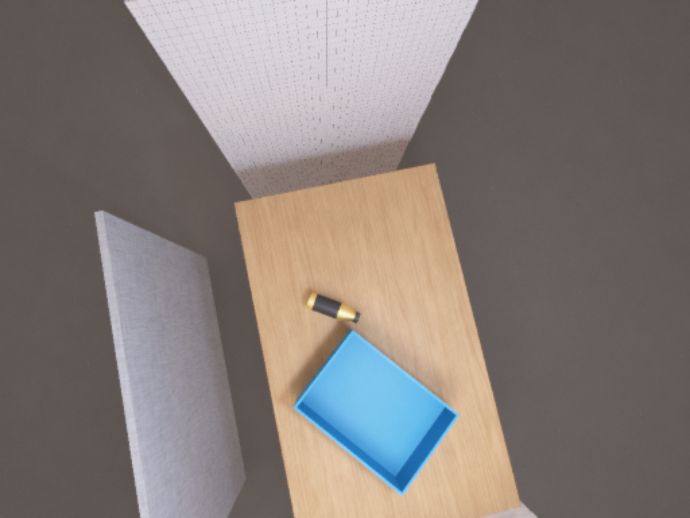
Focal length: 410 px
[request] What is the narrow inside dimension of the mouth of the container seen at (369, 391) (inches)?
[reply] roughly 8.7 inches
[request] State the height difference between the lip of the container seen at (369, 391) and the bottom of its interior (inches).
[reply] roughly 3.7 inches
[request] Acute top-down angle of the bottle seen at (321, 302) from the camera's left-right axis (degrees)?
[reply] roughly 20 deg
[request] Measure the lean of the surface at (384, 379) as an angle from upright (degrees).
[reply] roughly 90 deg
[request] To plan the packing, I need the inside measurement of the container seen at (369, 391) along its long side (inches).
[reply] roughly 12.6 inches
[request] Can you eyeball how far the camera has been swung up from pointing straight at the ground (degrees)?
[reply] roughly 8 deg
